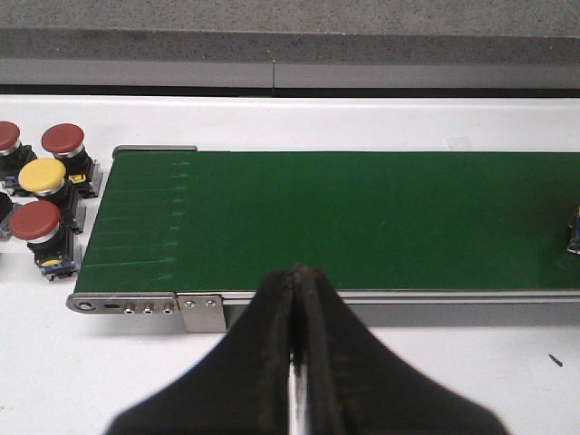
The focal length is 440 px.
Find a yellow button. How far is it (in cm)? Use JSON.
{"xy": [43, 174], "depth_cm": 39.2}
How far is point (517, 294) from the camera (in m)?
0.344
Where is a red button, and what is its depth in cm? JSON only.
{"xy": [63, 138], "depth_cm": 42.0}
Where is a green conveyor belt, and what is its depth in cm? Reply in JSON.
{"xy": [190, 221], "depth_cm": 37.5}
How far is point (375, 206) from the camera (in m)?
0.391
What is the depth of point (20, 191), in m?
0.460
